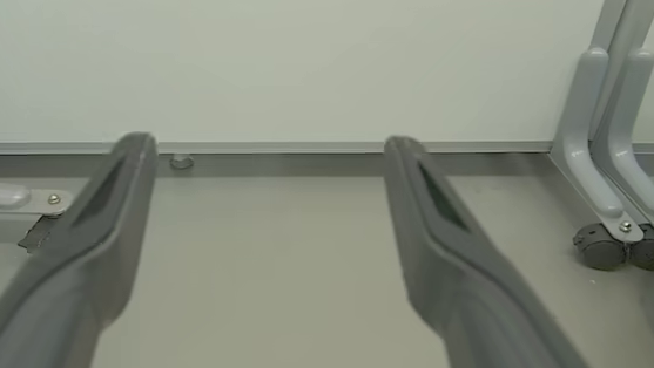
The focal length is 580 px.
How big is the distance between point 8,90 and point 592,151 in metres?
0.868

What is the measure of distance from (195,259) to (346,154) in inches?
13.23

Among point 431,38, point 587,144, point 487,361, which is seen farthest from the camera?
point 587,144

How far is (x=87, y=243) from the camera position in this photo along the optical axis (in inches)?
3.01

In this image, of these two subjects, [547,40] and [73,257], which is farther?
[547,40]

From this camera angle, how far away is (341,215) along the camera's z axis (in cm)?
86.4

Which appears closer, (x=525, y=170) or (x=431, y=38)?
(x=431, y=38)

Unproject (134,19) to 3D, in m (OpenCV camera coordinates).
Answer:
(-0.249, -0.215, 0.708)

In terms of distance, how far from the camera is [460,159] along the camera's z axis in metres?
0.997

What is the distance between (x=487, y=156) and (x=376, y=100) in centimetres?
27.4

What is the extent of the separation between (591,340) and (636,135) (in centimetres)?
37.2

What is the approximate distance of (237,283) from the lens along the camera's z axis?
0.746 m

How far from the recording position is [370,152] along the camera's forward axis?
89.1 centimetres

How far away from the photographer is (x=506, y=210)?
2.974 ft

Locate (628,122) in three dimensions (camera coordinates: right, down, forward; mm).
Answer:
(441, -94, 894)

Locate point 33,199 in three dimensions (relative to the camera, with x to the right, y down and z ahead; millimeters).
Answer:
(-384, 22, 720)

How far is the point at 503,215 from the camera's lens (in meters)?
0.896

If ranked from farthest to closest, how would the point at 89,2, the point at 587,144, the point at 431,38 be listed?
the point at 587,144
the point at 431,38
the point at 89,2

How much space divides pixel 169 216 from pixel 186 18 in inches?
11.45

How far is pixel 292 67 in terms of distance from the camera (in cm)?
78.6

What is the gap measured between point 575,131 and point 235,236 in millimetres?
526

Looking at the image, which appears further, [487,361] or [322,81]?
[322,81]

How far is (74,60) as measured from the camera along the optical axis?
0.731 m
